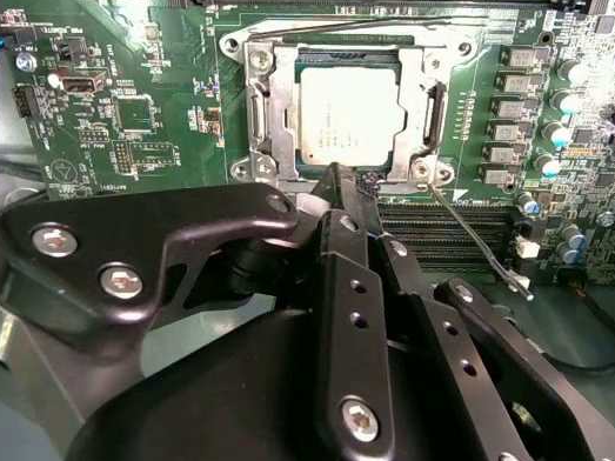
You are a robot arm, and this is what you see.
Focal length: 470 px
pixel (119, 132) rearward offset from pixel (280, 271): 9.6 centimetres
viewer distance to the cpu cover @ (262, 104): 19.3 centimetres
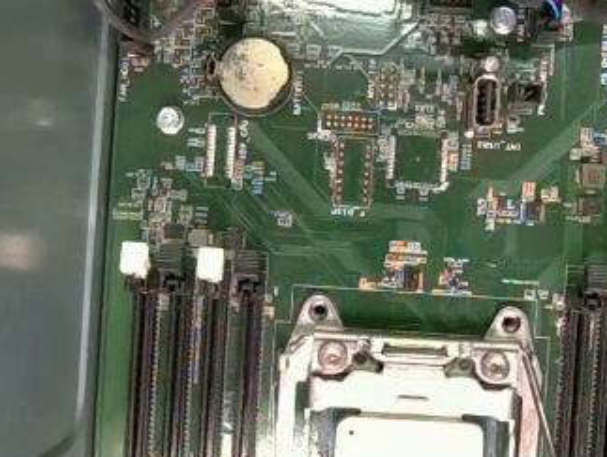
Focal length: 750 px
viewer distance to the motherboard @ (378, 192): 21.5 centimetres
